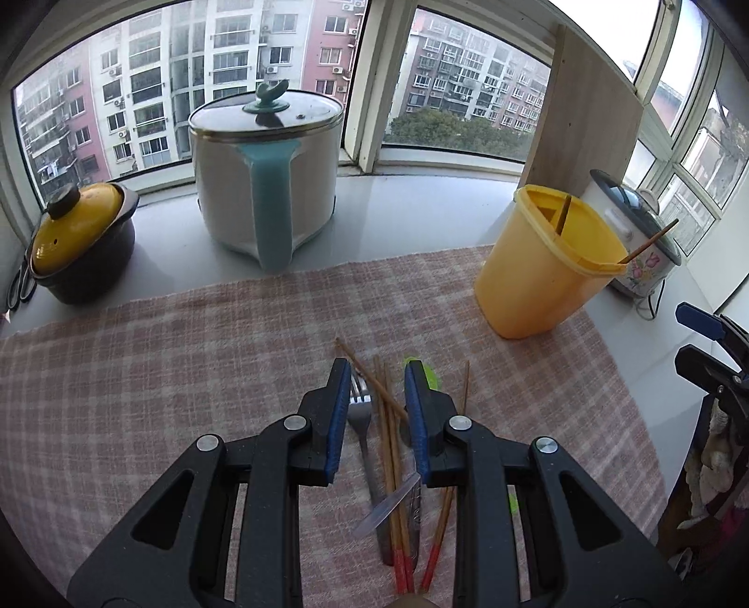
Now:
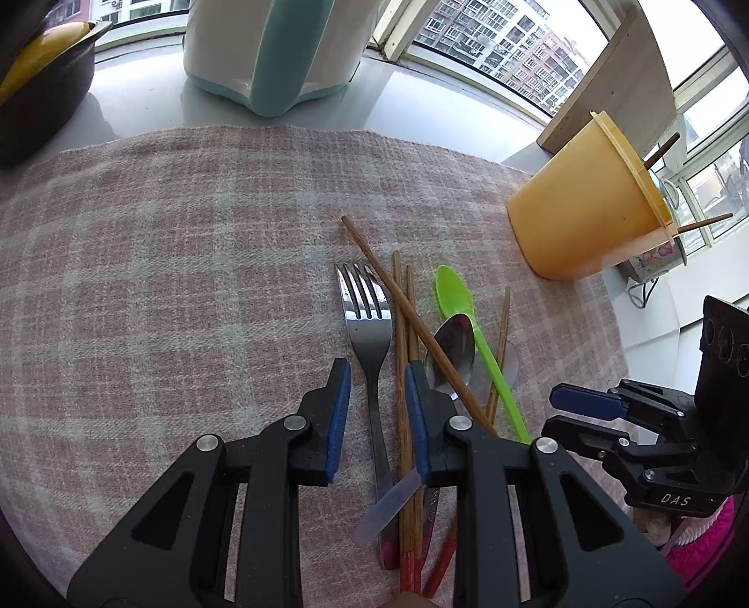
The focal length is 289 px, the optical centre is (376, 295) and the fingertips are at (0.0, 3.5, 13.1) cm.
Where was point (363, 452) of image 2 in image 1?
[362, 482]
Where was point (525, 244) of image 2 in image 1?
[490, 317]
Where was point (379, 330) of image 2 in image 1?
[362, 410]
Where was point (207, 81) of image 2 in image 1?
[227, 244]
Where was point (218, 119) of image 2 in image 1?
[243, 274]
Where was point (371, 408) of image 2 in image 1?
[365, 455]
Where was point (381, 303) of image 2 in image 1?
[364, 391]
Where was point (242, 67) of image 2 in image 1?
[247, 234]
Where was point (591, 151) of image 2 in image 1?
[518, 230]
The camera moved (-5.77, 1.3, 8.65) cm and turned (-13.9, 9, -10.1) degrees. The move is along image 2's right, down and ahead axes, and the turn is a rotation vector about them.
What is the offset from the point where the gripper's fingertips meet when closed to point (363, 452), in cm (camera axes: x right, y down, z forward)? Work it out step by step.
Match in image 1: (362, 482)
Lens distortion: too large to triangulate
Depth by eye: about 12.7 cm
Right of the camera: about -0.6 cm
Down from the camera: about 7.7 cm
From the fingertips = (right, down, depth) - fingertips = (-0.6, 7.7, 12.7) - (0.0, 3.5, 13.1) = (-0.6, 4.2, -0.4) cm
Would closing now pinch that exact spot? no
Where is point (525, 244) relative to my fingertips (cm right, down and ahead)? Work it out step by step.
Match in image 1: (490, 317)
Lens distortion: too large to triangulate
Depth by eye: about 23.7 cm
Right of the camera: about 13.7 cm
Down from the camera: about -4.6 cm
From the fingertips = (right, down, depth) - fingertips = (13.7, -4.6, 23.7) - (0.0, 3.5, 13.1) = (13.7, -8.1, 10.6) cm
Would closing now pinch that exact spot? no
